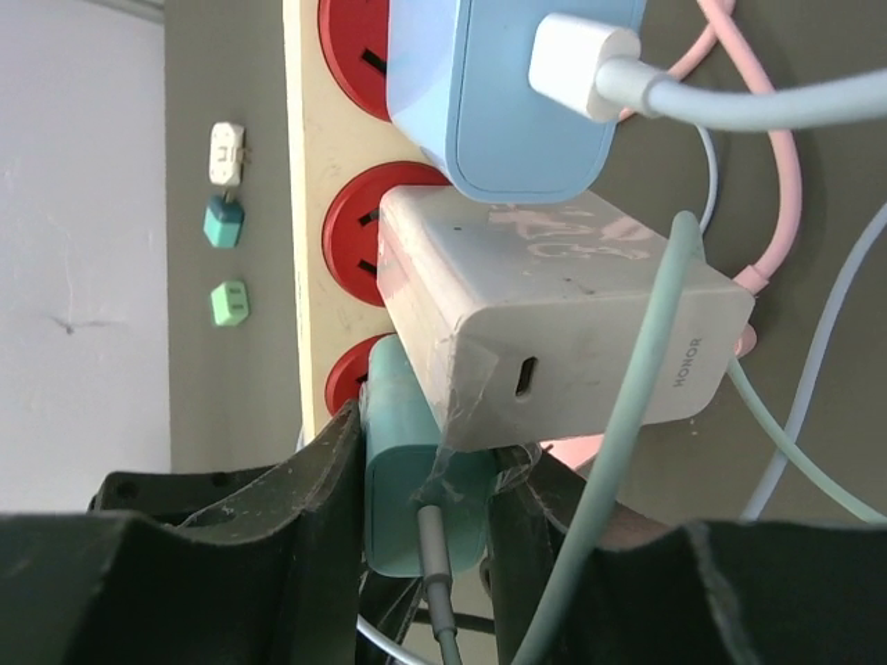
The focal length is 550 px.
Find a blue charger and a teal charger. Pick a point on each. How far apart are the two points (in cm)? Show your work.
Blue charger: at (506, 144), depth ≈ 9.2 cm
Teal charger: at (408, 478), depth ≈ 10.9 cm
Gap in the image plane ≈ 6.4 cm
Depth gap = 10.9 - 9.2 = 1.7 cm
Straight-line distance = sqrt(gap in the image plane^2 + depth gap^2) = sqrt(6.4^2 + 1.7^2) = 6.6 cm
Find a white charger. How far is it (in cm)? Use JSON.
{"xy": [516, 304], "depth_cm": 8.6}
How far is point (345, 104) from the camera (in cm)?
12.5
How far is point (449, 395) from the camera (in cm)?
9.0
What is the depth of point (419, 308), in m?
0.104
